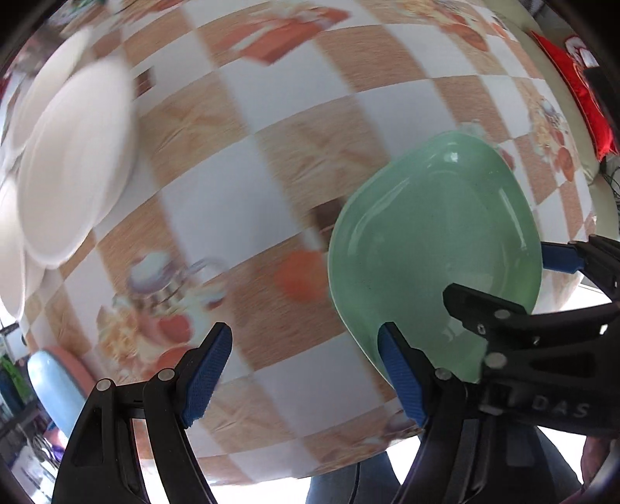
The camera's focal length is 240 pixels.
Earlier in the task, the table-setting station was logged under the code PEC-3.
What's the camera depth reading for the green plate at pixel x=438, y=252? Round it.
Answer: Around 15 cm.
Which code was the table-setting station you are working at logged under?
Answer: PEC-3
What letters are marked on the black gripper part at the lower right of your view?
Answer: The letters DAS are marked on it.
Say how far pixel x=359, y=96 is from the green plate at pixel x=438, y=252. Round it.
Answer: Around 12 cm.
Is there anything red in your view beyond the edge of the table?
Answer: Yes, there is a bright red item near the top right corner.
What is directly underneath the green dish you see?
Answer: The tablecloth.
